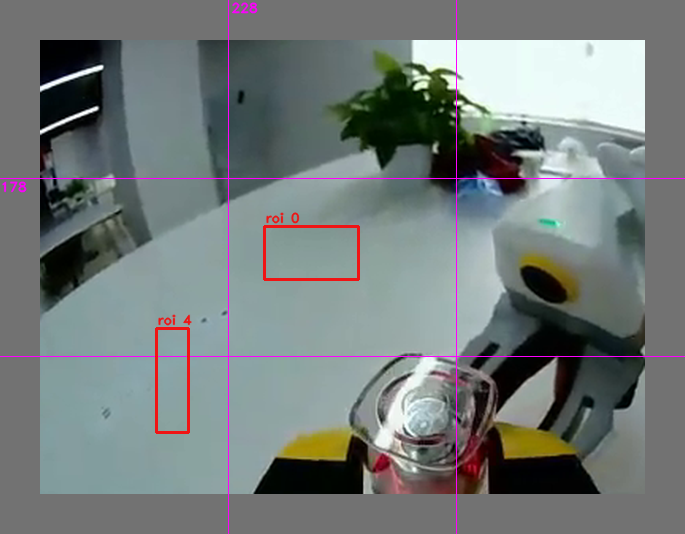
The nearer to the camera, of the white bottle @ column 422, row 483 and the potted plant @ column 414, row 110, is the white bottle.
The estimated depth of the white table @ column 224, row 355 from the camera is 15.0 in.
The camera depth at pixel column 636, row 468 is 5.9 in.
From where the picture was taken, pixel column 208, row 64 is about 110.8 in away.
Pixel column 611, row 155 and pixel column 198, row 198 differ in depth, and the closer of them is pixel column 611, row 155.
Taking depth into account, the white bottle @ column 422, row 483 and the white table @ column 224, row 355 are 13.5 in apart.
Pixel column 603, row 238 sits 3.6 in from the camera.
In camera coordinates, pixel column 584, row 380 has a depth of 4.6 in.
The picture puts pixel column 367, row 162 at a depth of 52.4 in.
